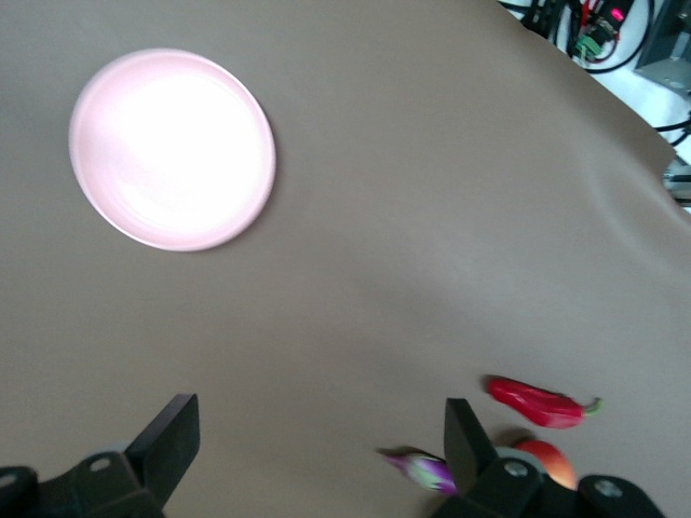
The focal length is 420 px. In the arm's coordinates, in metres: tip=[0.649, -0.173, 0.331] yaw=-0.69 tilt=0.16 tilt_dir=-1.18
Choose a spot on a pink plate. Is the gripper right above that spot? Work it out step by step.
Pink plate: at (174, 155)
Spot straight below the gripper: (299, 271)
Error right in the picture ~ -0.128 m
Error up in the picture ~ 0.134 m
Picture right, in the arm's axes = (cos(yaw), sin(yaw)) = (cos(-0.69), sin(-0.69)) = (0.771, -0.637)
Picture up, in the arm's axes = (-sin(yaw), cos(yaw)) = (0.637, 0.771)
Move = error right * picture right + error up * picture up = -0.128 * (0.771, -0.637) + 0.134 * (0.637, 0.771) = (-0.013, 0.185) m
New position = tip + move = (0.649, -0.173) + (-0.013, 0.185) = (0.636, 0.012) m
Distance to move = sqrt((-0.013)**2 + 0.185**2) = 0.185 m
Lined up (within 0.02 m)? 0.185 >= 0.02, so no
